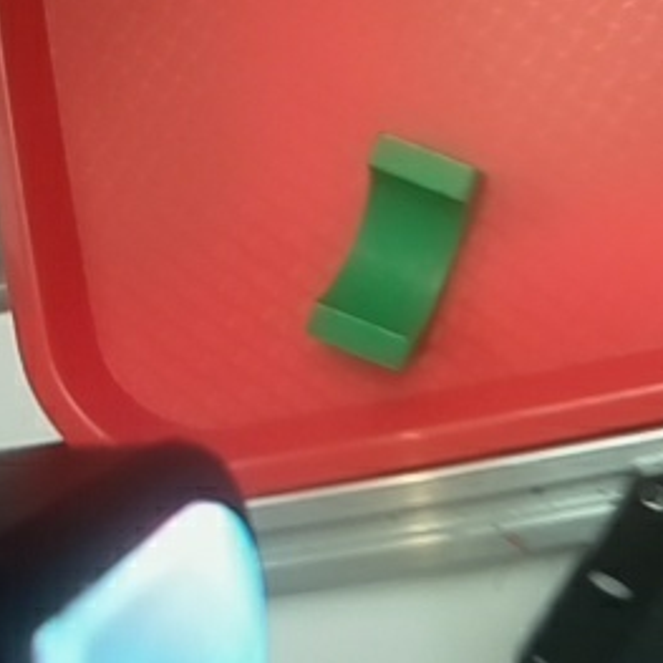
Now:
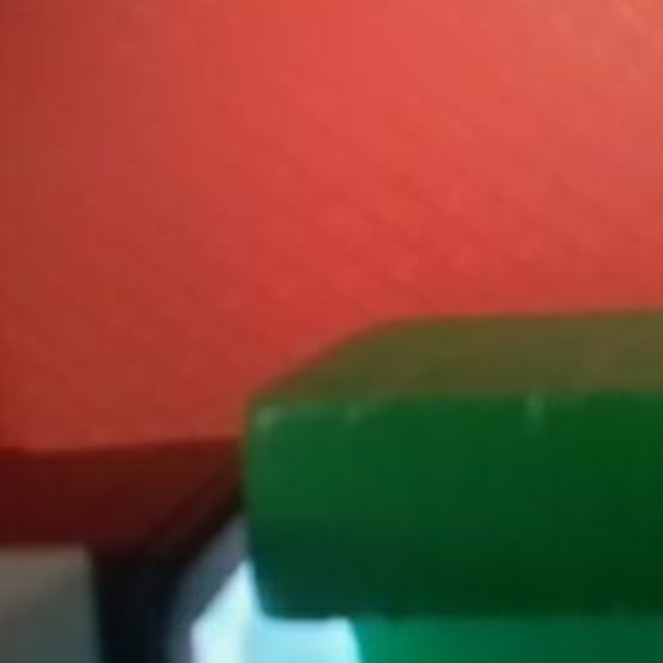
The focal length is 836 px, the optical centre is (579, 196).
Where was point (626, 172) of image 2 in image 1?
[471, 50]
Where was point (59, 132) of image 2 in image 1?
[143, 34]
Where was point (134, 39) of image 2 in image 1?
out of view
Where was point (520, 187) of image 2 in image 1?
[410, 60]
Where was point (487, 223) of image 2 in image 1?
[391, 81]
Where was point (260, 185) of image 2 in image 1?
[260, 62]
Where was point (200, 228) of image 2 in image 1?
[223, 87]
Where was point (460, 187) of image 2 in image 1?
[375, 61]
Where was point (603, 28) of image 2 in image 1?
out of view
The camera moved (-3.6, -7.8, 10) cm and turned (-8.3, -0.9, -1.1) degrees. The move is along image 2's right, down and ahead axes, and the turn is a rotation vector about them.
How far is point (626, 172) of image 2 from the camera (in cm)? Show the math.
In image 1: (471, 50)
Lens distortion: small
Corrected for the turn = (471, 50) rotated by (8.3, 0.9, 1.1) degrees = (485, -81)
Shift in y = -81 - 172 = -253 px
Pixels from centre = -81 - 196 = -277 px
Depth = (focal length · move down - pixels from centre · move ahead) / shift = (836 · (-7.8) - (-277) · 10) / (-253) = (-6520.8 - (-2770)) / (-253) = -3750.8 / (-253) = 14.8 cm
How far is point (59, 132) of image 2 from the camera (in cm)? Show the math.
In image 1: (143, 34)
Lens distortion: too large to triangulate
Depth by eye ≈ 14.7 cm
